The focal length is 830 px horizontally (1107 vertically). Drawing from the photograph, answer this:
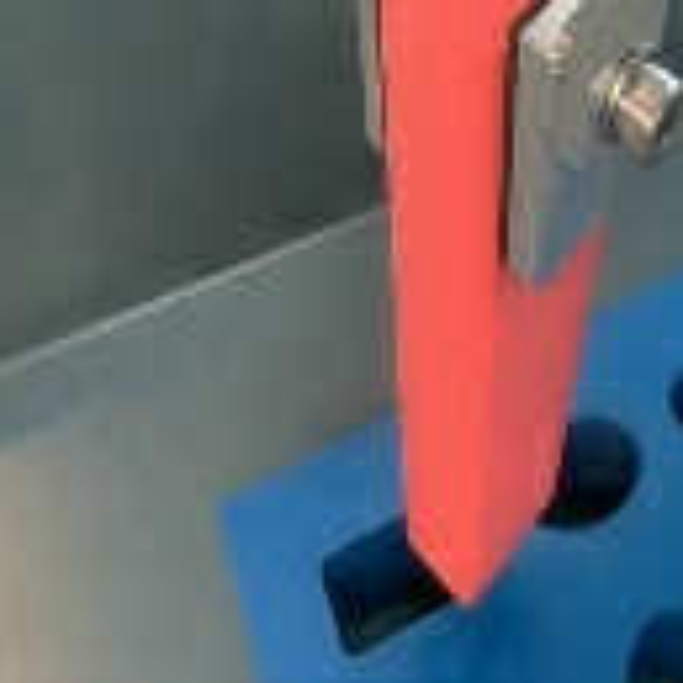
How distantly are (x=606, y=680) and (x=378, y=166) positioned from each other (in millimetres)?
223

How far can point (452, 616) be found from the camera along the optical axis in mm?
265

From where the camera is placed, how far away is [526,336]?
16.3 cm

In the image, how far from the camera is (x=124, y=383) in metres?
0.384

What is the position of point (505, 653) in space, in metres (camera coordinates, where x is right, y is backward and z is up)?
(0.052, -0.257, -0.074)

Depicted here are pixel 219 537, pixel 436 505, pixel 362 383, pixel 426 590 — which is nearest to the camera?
pixel 436 505

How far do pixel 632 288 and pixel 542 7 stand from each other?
11.30 inches

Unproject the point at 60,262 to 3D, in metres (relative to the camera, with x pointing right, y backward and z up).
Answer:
(-0.123, -0.381, 0.026)

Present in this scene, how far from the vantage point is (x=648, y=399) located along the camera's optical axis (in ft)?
0.962

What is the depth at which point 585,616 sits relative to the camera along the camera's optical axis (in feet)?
0.852

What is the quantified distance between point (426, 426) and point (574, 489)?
149 millimetres

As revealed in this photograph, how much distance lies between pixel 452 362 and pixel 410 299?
0.013m

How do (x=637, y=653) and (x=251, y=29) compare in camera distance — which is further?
(x=251, y=29)

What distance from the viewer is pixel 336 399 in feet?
1.207

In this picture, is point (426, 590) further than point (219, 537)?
No

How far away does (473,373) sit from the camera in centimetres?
16.2

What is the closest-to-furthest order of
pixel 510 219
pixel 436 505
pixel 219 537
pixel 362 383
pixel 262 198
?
pixel 510 219 → pixel 436 505 → pixel 219 537 → pixel 362 383 → pixel 262 198

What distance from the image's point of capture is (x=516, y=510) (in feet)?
0.695

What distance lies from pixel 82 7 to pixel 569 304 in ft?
0.790

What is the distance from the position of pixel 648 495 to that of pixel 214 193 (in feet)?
0.717

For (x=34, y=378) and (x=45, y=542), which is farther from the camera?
(x=34, y=378)

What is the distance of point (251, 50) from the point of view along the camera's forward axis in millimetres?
363

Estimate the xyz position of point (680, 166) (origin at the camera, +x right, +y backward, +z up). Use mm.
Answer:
(176, -411, 68)
